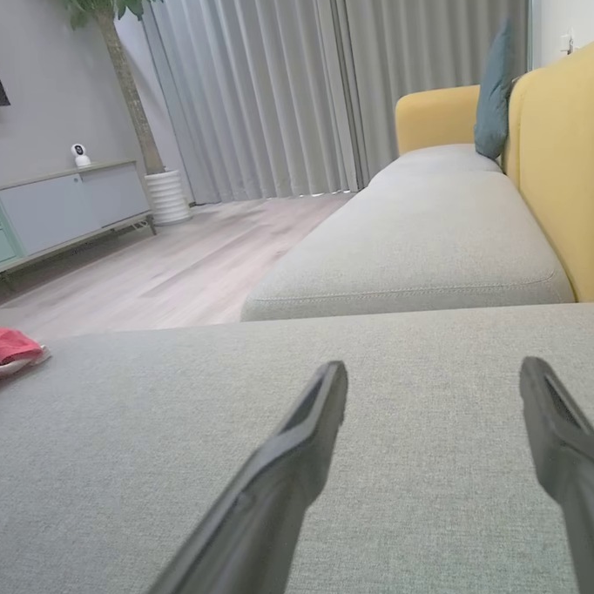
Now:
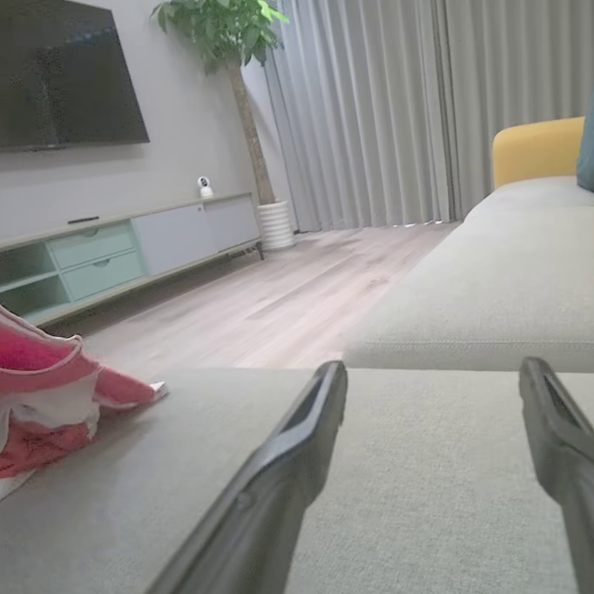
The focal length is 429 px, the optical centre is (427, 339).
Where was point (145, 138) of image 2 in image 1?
[3, 101]
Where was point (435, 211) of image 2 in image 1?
[343, 180]
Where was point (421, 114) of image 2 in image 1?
[321, 77]
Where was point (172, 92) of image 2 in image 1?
[33, 48]
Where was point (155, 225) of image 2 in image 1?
[24, 199]
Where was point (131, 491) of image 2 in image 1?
[17, 439]
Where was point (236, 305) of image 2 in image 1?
[128, 283]
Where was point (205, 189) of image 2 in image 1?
[82, 158]
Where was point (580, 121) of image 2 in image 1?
[477, 88]
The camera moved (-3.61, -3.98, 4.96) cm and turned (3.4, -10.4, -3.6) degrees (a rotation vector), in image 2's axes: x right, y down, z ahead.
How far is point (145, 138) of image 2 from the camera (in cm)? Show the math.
In image 1: (3, 101)
Lens distortion: too large to triangulate
Estimated depth: about 257.5 cm
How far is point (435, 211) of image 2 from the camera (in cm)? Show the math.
In image 1: (343, 180)
Lens distortion: small
Corrected for the turn = (343, 180) rotated by (-3.4, 10.4, 3.6) degrees = (432, 208)
Shift in x = 432 - 435 = -3 px, too small to triangulate
Estimated depth: about 386.3 cm
